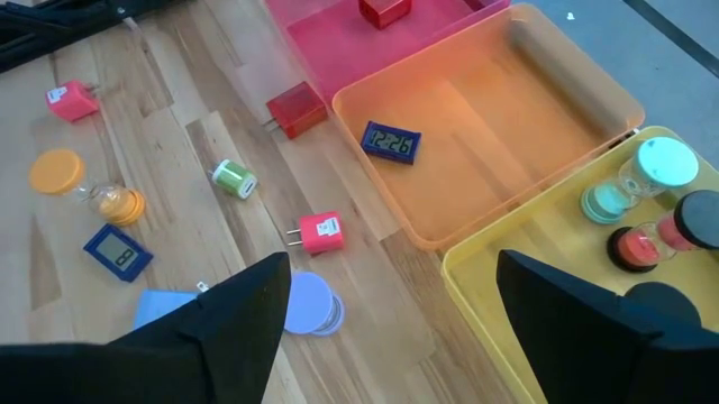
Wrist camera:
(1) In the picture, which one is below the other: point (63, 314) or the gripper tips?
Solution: Point (63, 314)
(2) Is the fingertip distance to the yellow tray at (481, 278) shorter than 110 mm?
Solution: No
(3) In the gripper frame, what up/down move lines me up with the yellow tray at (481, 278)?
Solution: Down by 142 mm
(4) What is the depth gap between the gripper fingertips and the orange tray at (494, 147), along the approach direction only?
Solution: 311 mm
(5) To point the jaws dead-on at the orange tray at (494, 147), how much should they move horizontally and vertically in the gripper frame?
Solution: Right by 135 mm; down by 31 mm
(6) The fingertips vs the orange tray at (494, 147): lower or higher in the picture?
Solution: Lower
